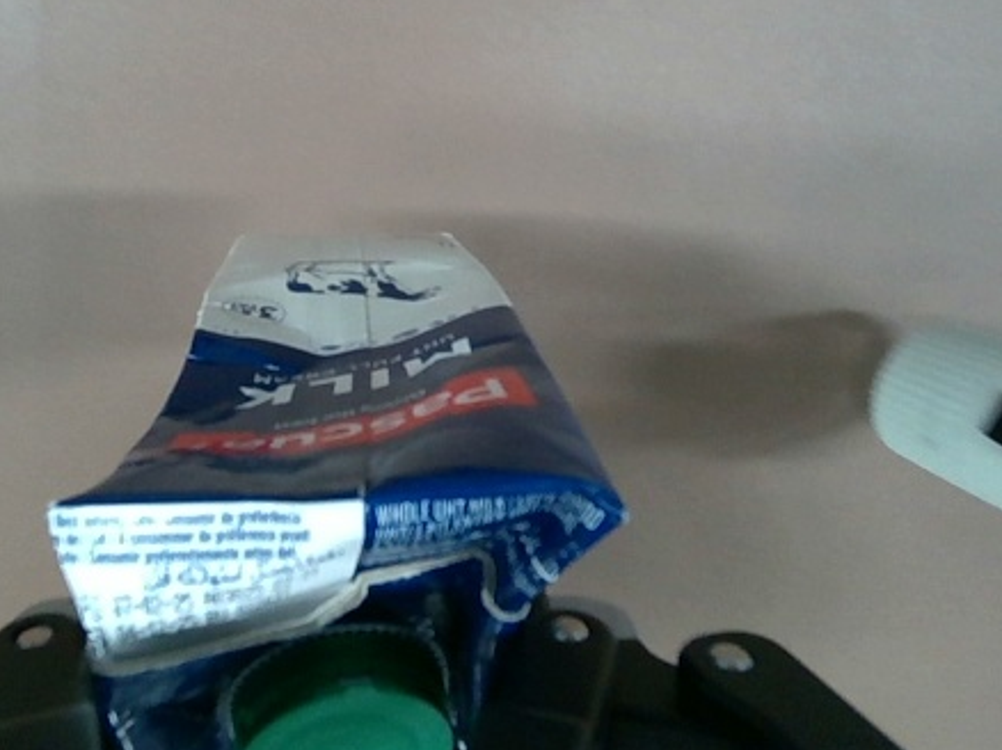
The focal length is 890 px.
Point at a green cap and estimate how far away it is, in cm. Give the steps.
Pixel: (339, 714)
Opposite edges: (229, 711), (447, 711)
Span in the image = 447 - 229 = 218 px
Actual span: about 2.7 cm
Distance = focal length * actual span / span in the image = 890 * 2.7 / 218 = 11.0 cm
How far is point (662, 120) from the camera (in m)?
0.463
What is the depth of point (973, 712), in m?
0.572
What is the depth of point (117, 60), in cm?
41.8
